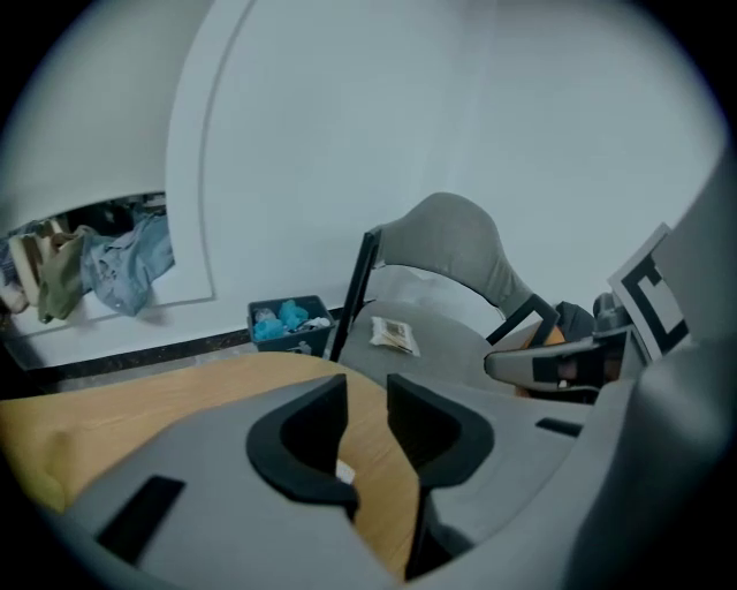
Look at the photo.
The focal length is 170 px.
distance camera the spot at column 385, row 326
34.4 cm from the camera.
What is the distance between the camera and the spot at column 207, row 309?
Somewhere near 50.0 cm.
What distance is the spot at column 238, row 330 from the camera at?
That's 62.3 cm.
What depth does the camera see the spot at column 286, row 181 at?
Its depth is about 46.8 cm.
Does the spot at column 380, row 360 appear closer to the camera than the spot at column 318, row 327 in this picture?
yes
